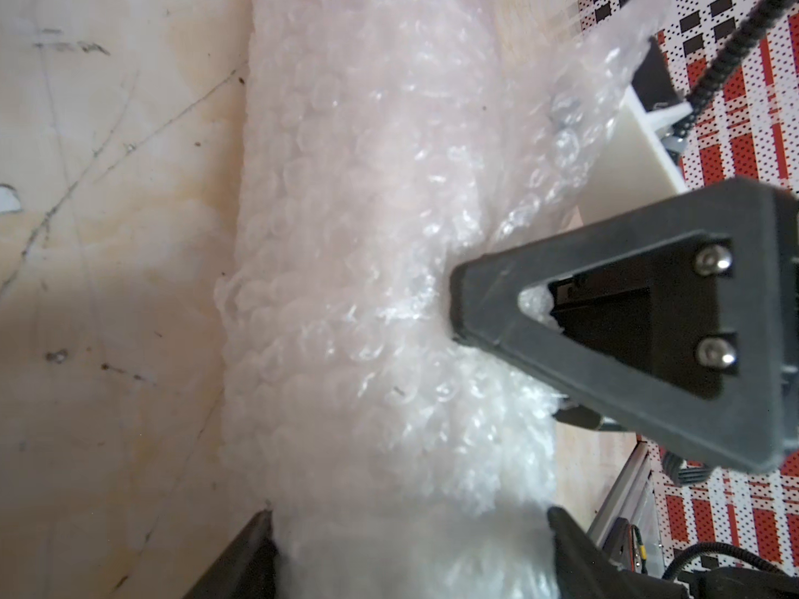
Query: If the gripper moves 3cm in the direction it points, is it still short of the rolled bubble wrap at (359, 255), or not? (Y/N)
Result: N.
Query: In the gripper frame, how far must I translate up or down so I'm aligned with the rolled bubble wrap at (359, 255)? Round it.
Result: Up 6cm.
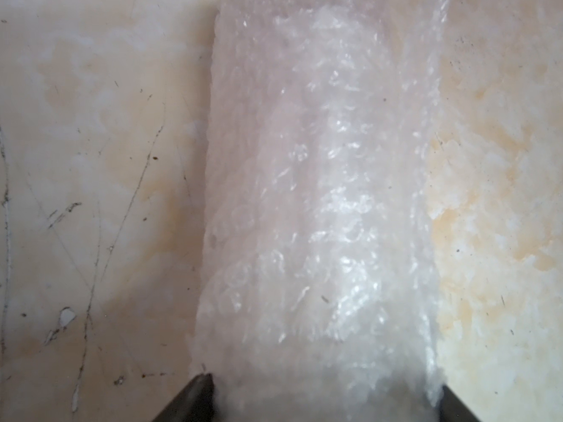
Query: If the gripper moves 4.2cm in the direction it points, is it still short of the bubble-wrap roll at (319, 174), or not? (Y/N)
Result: N.
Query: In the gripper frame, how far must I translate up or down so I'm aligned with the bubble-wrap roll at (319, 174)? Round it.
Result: Up 6cm.
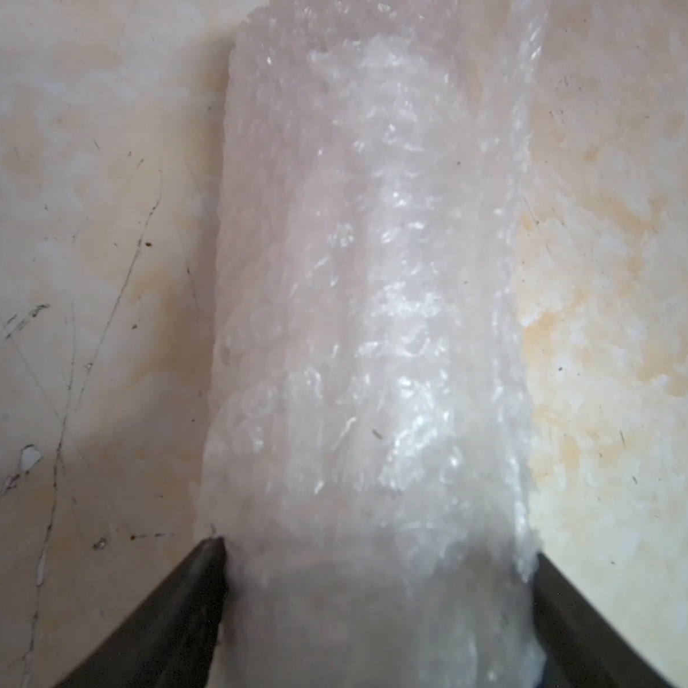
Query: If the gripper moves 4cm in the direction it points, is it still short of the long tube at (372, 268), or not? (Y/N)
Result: N.
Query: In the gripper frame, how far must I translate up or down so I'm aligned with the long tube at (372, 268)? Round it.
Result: Up 6cm.
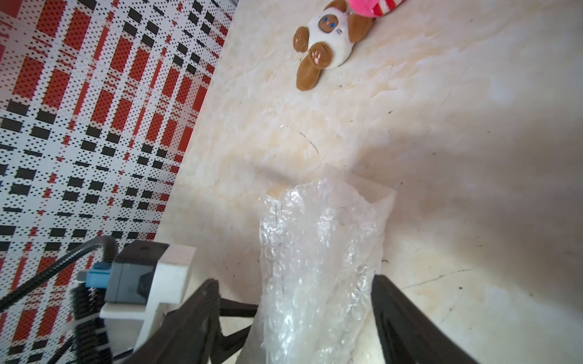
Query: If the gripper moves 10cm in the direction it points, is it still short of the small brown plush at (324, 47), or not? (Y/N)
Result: Y.
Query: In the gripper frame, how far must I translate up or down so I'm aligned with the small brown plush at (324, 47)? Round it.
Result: Up 11cm.
